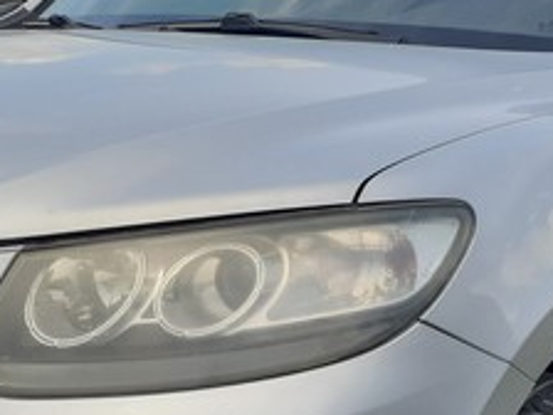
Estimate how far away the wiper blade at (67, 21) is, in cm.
277.9
